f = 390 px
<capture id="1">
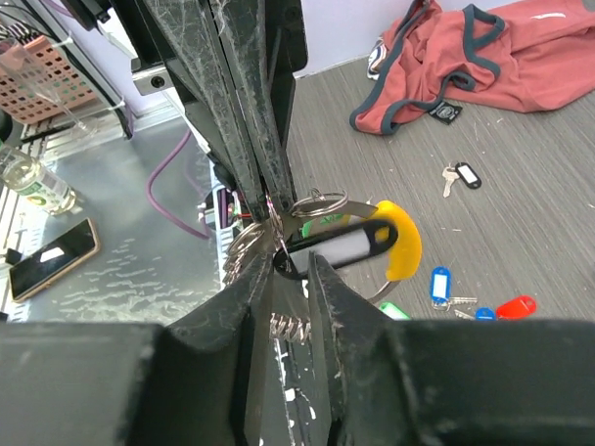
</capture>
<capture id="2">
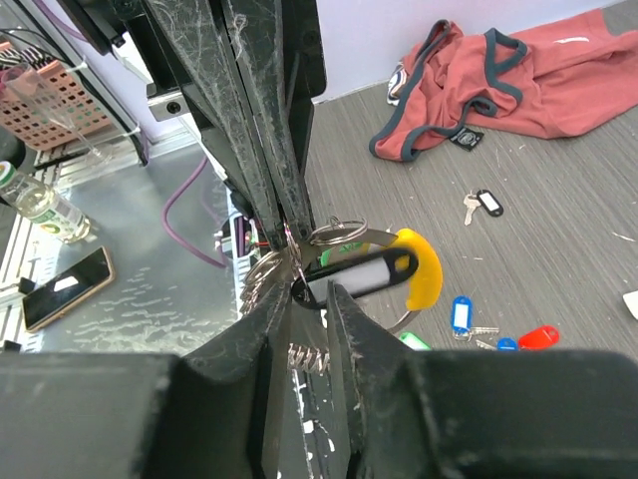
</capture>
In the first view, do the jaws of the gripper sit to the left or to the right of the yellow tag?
left

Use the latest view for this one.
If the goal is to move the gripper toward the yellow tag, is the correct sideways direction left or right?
right

